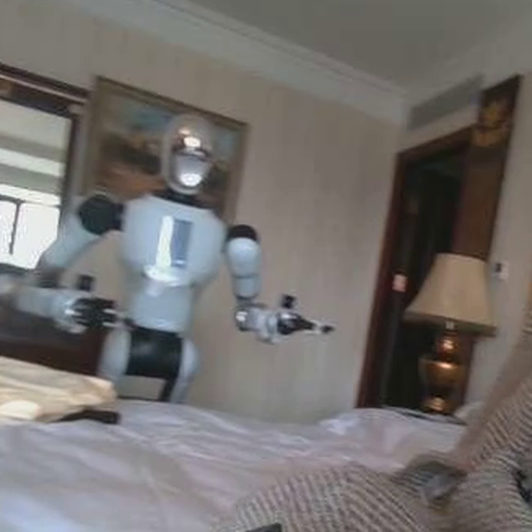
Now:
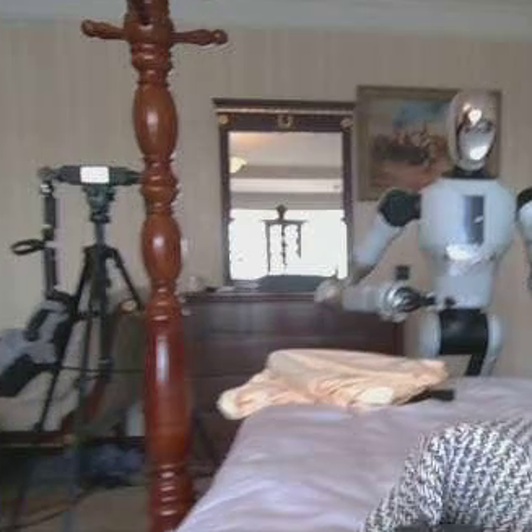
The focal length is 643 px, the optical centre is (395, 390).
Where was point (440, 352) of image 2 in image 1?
[126, 371]
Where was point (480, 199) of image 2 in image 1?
[189, 225]
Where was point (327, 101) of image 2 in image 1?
[57, 81]
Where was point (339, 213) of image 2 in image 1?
[56, 202]
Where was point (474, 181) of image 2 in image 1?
[184, 206]
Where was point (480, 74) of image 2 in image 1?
[231, 102]
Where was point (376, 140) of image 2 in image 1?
[109, 137]
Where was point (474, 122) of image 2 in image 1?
[190, 148]
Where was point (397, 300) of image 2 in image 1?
[71, 311]
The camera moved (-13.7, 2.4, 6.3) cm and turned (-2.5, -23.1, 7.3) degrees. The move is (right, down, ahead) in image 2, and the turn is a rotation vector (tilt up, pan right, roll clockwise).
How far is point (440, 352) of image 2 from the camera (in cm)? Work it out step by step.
In image 1: (126, 371)
Lens distortion: small
Without the rotation = (126, 371) rotated by (2.5, 23.1, -7.3) degrees = (397, 361)
Shift in x = 397 - 440 = -43 px
Pixels from centre = 397 - 395 = 2 px
Depth = (focal length * move right - pixels from centre * move ahead) / shift = (643 * (-13.7) - 2 * 6.3) / (-43) = (-8809.1 - 12.6) / (-43) = -8821.7 / (-43) = 205.2 cm
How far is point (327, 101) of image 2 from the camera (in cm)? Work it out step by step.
In image 1: (57, 81)
Lens distortion: too large to triangulate
Estimated depth ~ 340.2 cm
